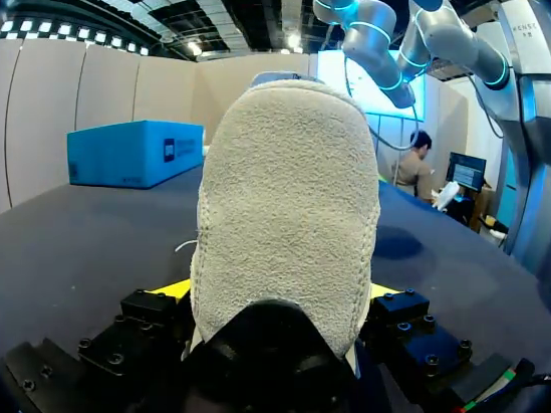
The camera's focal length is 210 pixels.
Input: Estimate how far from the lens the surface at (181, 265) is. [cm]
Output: 16.9cm.
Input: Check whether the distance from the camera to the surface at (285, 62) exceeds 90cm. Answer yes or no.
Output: Yes.
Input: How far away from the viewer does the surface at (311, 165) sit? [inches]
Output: 2.5in.
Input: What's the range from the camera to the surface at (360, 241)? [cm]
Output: 6.3cm.
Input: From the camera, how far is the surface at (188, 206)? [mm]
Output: 310mm.
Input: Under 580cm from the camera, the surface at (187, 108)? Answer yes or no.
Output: Yes.
